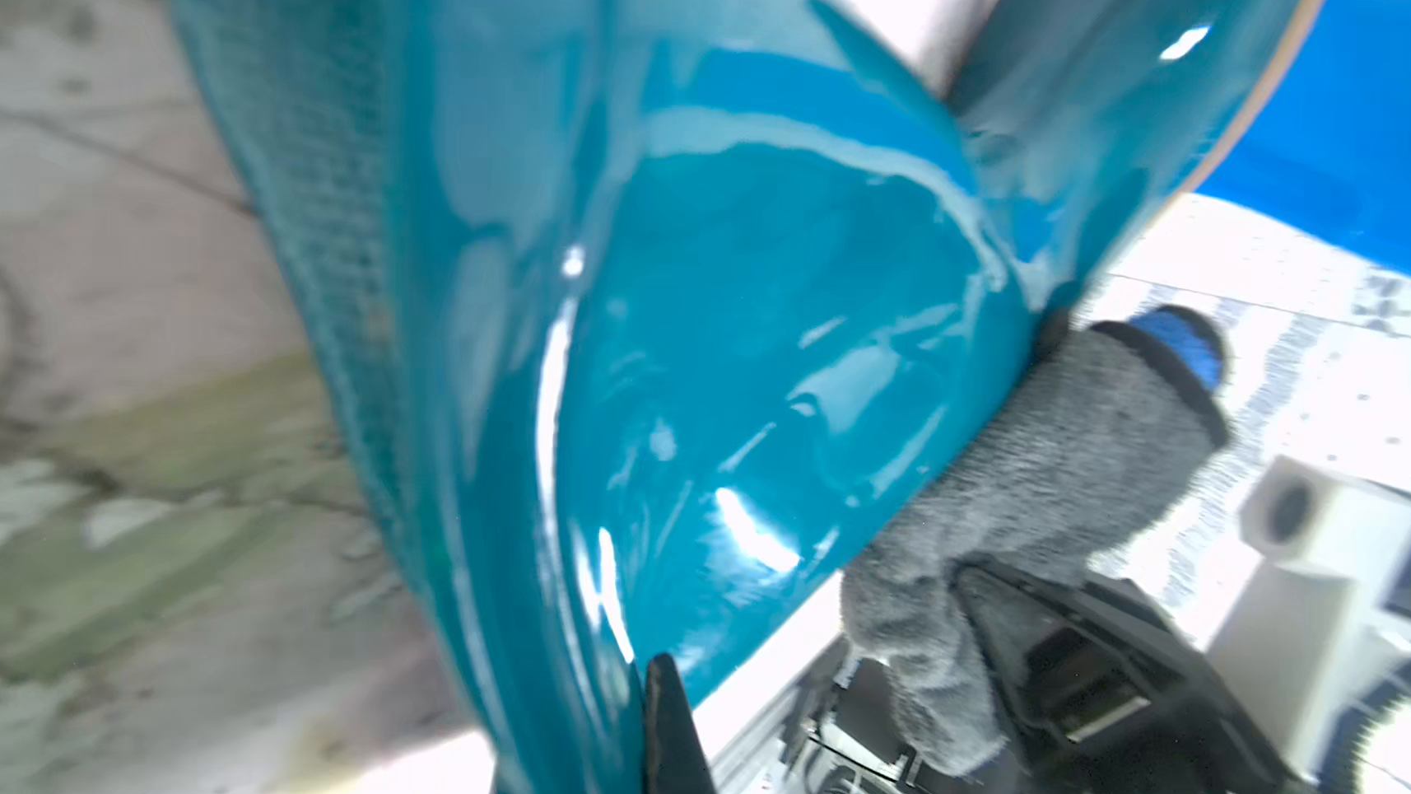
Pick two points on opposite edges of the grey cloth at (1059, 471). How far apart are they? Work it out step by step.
Actual span ≈ 15.6 cm
Edge pixels: (894, 699), (1154, 341)
Span in pixels = sqrt((1154 - 894)^2 + (699 - 341)^2) = 442 px
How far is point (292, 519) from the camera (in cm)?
7.5
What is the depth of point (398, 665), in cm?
9.9
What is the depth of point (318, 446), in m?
0.074
